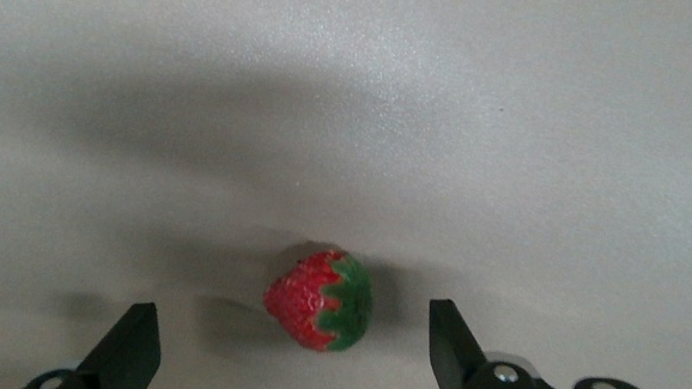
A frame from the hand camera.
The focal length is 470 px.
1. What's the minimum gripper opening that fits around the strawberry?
1.3 inches
